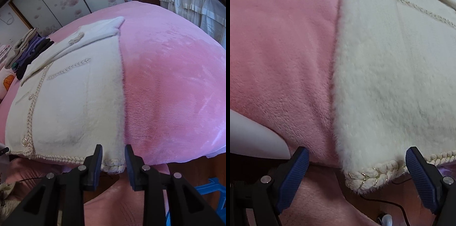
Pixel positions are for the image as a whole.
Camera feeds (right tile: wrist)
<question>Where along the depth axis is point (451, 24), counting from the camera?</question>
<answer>176 mm.</answer>
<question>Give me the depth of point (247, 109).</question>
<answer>97 mm.</answer>
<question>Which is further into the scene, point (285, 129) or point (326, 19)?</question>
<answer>Point (326, 19).</answer>
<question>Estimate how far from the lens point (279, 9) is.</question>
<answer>119 mm.</answer>
